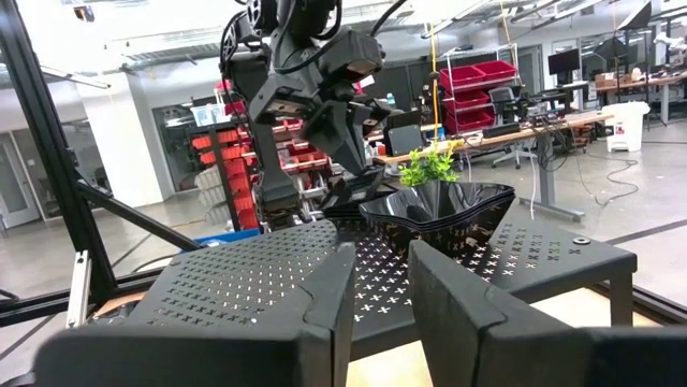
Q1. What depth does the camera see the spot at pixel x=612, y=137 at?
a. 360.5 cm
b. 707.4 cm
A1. a

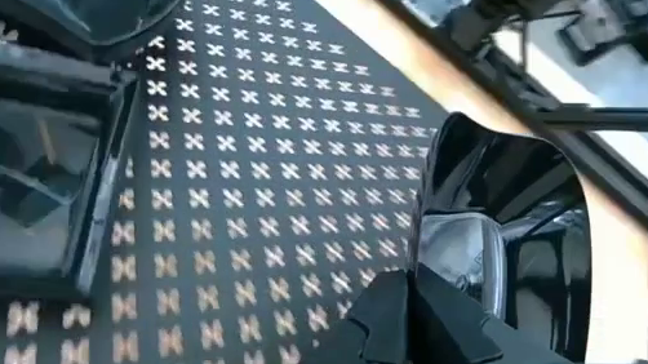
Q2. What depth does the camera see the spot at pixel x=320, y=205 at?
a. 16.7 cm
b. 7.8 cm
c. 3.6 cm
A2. a

